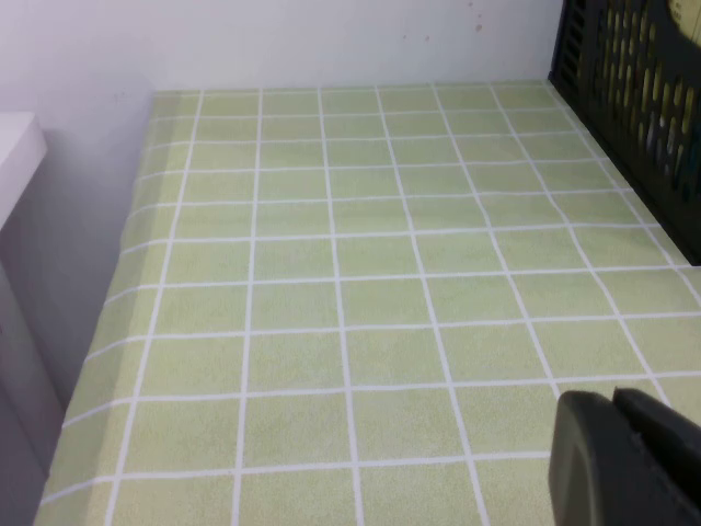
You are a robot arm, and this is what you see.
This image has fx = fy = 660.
Along the camera's viewing axis, the point at (643, 169) is 17.0 in out.
The point at (676, 43) is at a depth of 15.4 in.
The image puts the point at (318, 454) at a depth of 10.9 in.
From where the picture was taken, the point at (282, 46) is about 21.2 in away.
Measured point to point, the point at (318, 454) and the point at (137, 150) are 15.3 in apart.
Between the point at (73, 219) and the point at (168, 201), the one closer to the camera is the point at (168, 201).
Relative to the camera, the point at (137, 150) sits at a depth of 22.7 in.
